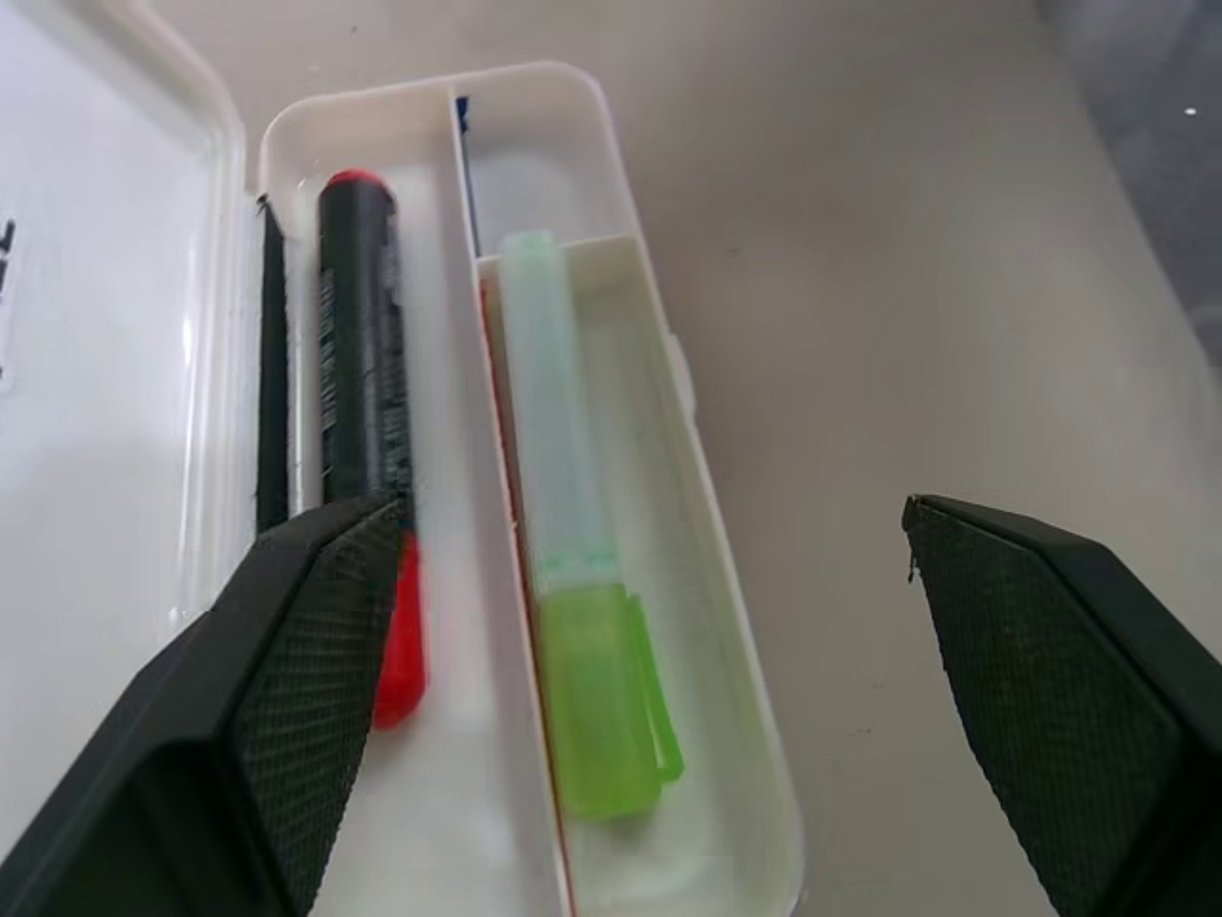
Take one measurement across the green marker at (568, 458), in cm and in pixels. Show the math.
Real size ≈ 12.3 cm
Edge pixels: (532, 234), (627, 815)
Size in the image = √((627 - 532)² + (815 - 234)²) = 589 px
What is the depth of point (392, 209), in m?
0.181
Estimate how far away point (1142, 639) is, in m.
0.063
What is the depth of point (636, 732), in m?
0.131
